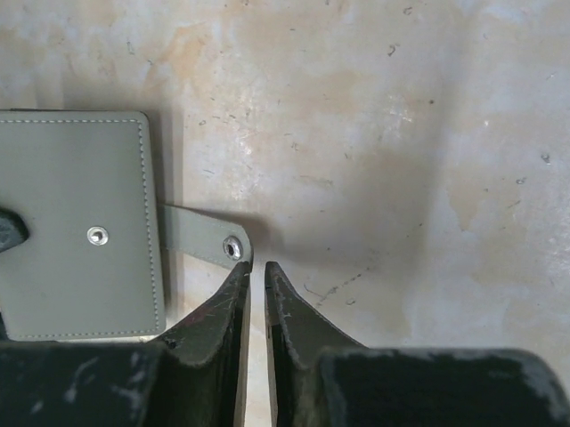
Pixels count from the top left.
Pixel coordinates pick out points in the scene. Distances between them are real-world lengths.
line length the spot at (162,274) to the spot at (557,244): 157 mm
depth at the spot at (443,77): 118 mm
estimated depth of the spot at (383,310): 143 mm
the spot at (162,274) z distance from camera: 185 mm
